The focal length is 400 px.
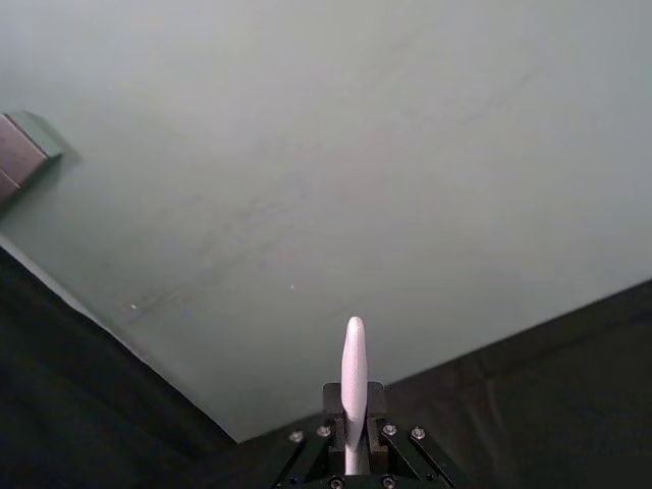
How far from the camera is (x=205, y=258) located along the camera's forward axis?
765 millimetres

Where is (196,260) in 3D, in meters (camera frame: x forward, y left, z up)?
(0.769, 0.247, -0.029)

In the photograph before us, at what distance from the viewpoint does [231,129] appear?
0.644 meters

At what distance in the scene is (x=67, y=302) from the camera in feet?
2.734

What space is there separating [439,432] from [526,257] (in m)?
0.429

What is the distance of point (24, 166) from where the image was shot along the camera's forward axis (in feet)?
2.184

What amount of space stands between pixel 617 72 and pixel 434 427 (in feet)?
1.767

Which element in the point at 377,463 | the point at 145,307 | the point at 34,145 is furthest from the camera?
the point at 145,307

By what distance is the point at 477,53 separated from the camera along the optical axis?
55.8 cm

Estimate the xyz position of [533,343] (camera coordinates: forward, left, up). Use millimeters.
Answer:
(390, -204, -97)

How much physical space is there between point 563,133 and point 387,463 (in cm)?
61.9

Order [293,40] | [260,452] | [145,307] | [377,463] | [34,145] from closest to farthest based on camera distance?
[377,463]
[260,452]
[293,40]
[34,145]
[145,307]

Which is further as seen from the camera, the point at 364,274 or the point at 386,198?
the point at 364,274

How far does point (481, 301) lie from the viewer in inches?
29.41

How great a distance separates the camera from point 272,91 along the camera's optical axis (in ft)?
1.999

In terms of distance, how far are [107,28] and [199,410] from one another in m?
0.807

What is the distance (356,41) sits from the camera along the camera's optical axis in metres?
0.566

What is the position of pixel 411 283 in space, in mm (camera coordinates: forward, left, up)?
(744, -159, -71)

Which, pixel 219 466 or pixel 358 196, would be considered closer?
pixel 219 466

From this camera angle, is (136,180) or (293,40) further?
(136,180)

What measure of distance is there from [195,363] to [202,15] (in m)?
0.691

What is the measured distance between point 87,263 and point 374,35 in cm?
68.4

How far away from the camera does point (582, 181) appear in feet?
2.051
